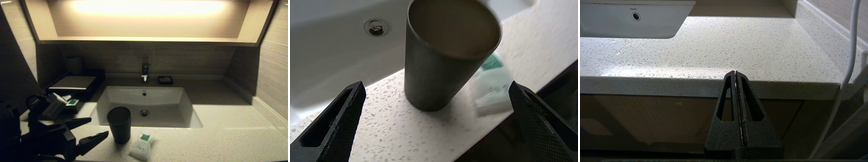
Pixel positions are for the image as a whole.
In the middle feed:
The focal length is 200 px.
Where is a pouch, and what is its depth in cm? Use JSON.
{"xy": [494, 86], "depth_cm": 24.9}
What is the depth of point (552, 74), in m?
0.297
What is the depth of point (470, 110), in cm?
24.9
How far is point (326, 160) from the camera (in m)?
0.075
